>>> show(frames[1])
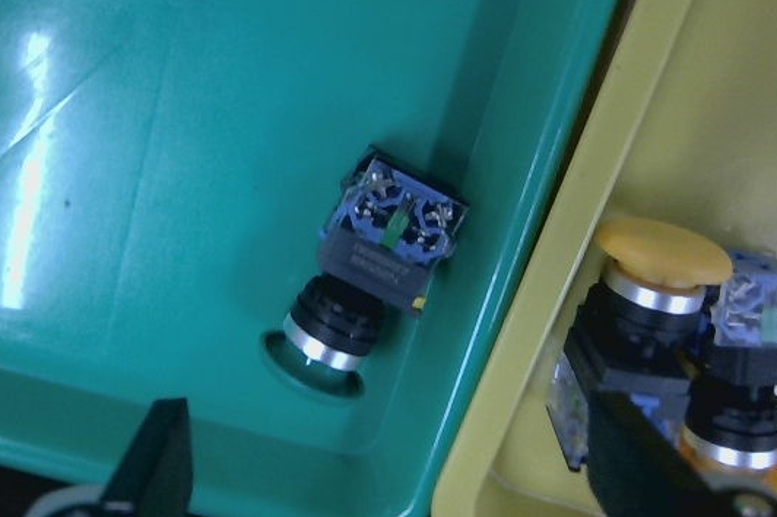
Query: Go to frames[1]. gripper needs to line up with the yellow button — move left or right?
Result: Right.
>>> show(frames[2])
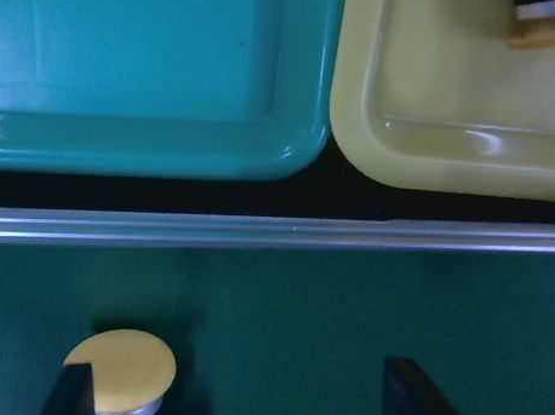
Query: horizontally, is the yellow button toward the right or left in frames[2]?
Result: Left.
